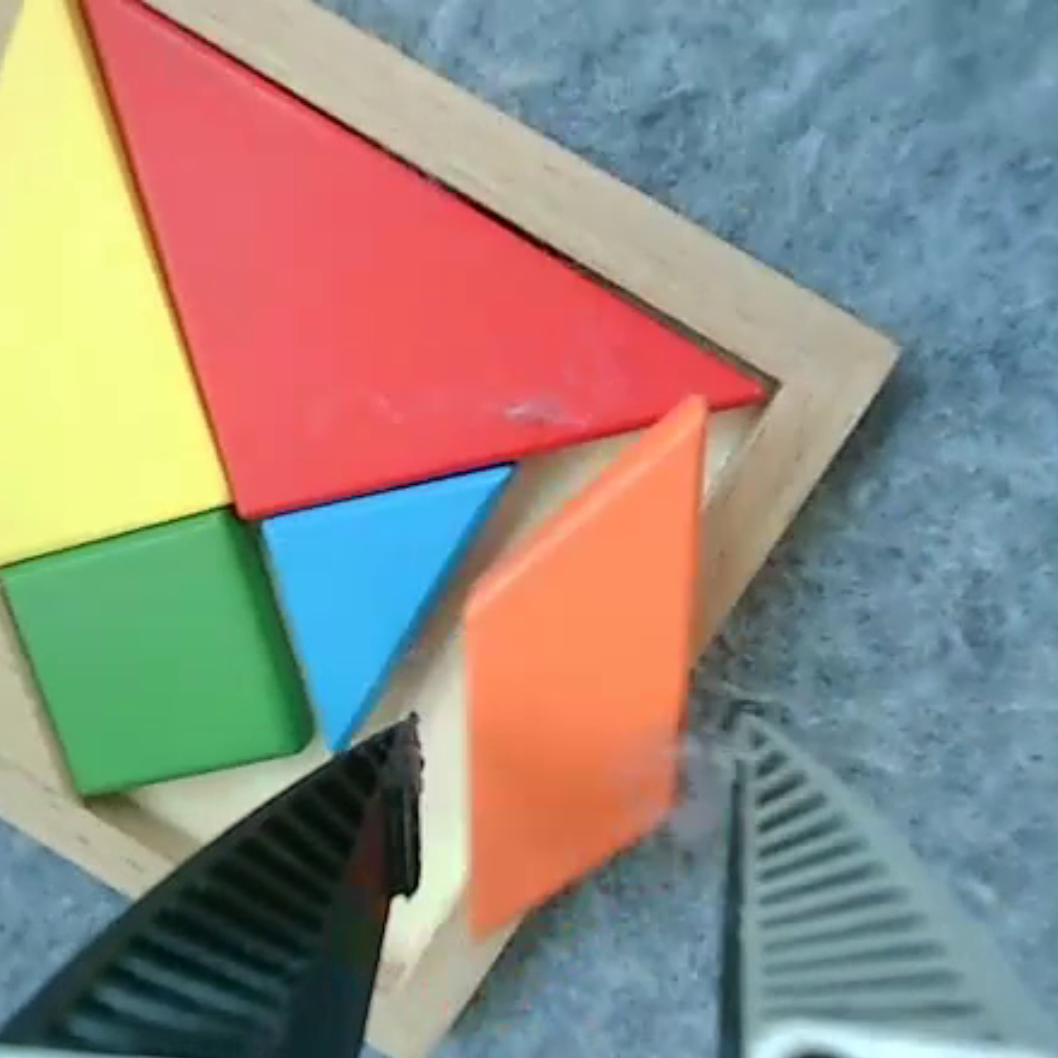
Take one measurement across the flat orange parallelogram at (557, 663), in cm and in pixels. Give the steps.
True span: about 2.4 cm
Edge pixels: (467, 658), (688, 672)
Apparent span = sqrt((688 - 467)^2 + (672 - 658)^2) = 221 px
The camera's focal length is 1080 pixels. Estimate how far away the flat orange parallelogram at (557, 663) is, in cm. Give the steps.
Depth = focal length * true span / apparent span = 1080 * 2.4 / 221 = 11.7 cm
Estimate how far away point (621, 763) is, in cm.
12.2
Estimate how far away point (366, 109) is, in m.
0.127
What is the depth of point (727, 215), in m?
0.131
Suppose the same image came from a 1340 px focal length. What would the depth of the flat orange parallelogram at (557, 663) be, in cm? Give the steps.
Depth = focal length * true span / apparent span = 1340 * 2.4 / 221 = 14.6 cm
